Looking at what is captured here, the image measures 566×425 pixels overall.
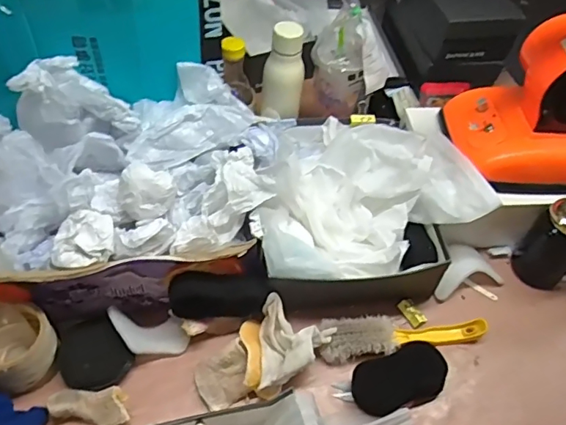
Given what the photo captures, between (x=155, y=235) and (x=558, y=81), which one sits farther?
(x=558, y=81)

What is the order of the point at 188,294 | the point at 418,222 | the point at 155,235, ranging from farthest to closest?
the point at 418,222 > the point at 188,294 > the point at 155,235

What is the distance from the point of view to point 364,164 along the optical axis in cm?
72.8

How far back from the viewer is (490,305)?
0.764 metres

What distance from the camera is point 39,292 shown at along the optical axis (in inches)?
25.44

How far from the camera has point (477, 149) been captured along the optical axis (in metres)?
0.759

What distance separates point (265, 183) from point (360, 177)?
14.9 centimetres

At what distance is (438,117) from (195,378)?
21.86 inches

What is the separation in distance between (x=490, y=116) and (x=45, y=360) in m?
0.700

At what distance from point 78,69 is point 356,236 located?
451mm

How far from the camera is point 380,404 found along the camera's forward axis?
642 millimetres

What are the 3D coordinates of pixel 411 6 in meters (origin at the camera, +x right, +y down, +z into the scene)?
(0.261, -0.419, 1.043)

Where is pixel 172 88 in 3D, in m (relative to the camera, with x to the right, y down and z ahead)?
(-0.163, -0.184, 0.758)

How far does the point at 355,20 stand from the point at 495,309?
19.04 inches

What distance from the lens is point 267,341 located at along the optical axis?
2.217 feet

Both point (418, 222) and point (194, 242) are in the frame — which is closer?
point (194, 242)

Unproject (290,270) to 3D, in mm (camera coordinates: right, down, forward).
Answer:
(10, 75, 662)

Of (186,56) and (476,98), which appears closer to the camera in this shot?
(186,56)

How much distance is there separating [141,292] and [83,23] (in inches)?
14.28

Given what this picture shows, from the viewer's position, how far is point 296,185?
2.287 ft

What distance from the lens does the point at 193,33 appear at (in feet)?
2.325

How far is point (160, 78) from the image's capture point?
0.745 m

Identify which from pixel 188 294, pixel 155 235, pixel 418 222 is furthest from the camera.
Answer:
pixel 418 222
